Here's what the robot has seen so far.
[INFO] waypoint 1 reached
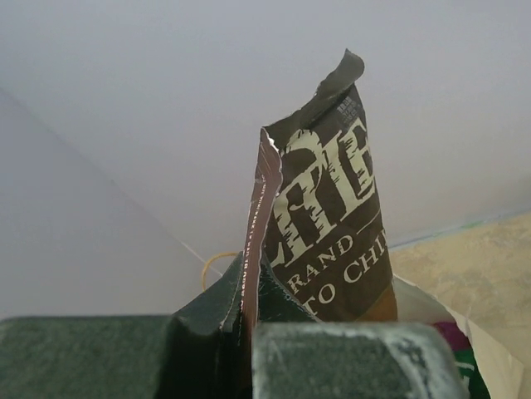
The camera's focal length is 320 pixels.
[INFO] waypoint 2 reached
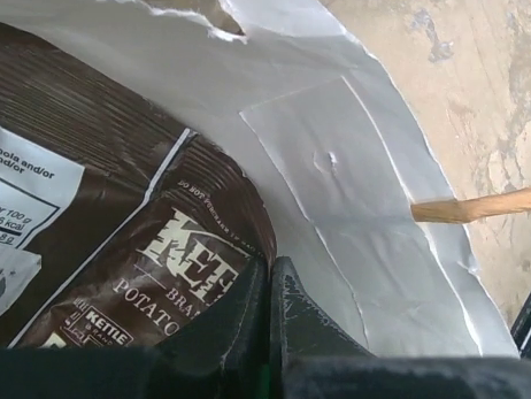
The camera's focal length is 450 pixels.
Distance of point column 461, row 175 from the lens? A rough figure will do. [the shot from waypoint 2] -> 43 centimetres
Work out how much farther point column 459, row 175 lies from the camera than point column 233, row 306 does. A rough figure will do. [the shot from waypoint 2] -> 33 centimetres
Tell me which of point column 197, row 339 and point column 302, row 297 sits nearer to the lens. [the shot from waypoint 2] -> point column 197, row 339
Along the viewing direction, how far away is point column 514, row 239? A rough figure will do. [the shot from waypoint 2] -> 45 centimetres
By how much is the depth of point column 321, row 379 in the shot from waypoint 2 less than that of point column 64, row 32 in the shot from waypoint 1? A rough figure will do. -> 32 centimetres
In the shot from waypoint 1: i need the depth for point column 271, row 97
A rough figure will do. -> 41 centimetres
